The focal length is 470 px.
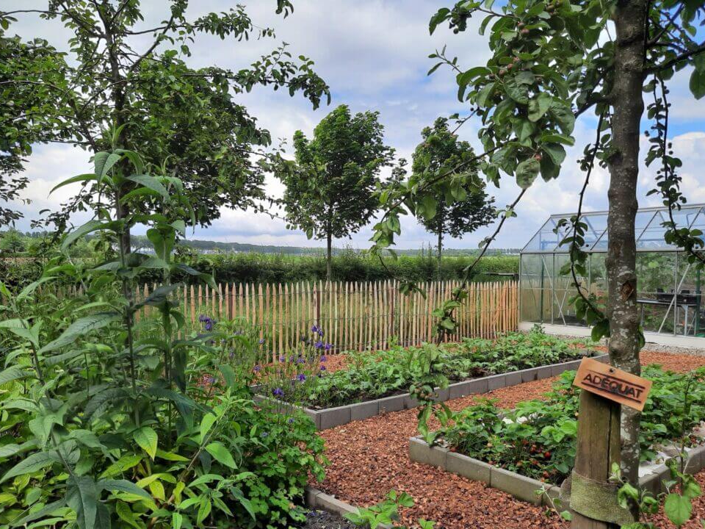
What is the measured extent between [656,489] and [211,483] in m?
3.05

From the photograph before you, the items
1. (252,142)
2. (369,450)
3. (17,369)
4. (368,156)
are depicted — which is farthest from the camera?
(368,156)

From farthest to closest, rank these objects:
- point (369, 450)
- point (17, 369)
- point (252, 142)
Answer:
point (252, 142) > point (369, 450) > point (17, 369)

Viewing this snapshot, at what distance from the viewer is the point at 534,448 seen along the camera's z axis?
361 cm

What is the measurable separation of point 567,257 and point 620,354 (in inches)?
473

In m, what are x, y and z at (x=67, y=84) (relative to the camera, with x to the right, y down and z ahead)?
(-3.33, -2.10, 5.49)

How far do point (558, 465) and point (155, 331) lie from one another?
2926 mm

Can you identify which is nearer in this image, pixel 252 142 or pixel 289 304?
pixel 252 142

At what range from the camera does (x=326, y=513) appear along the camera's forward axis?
115 inches

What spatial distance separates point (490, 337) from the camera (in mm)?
11565

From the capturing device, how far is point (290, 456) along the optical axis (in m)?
2.87

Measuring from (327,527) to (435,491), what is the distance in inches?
40.9

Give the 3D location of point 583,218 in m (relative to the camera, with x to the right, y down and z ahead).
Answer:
(6.54, -1.30, 13.27)

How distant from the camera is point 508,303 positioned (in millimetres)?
12228

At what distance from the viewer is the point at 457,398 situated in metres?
6.03

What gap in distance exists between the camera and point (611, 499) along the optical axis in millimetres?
1465

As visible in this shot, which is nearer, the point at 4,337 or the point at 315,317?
the point at 4,337

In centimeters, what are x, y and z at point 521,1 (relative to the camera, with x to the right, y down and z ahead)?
(50, -78, 139)

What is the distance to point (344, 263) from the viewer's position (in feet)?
55.6

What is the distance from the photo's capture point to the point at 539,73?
52.9 inches

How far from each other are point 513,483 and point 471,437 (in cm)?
57

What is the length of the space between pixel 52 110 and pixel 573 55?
5122mm

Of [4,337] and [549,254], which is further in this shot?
[549,254]
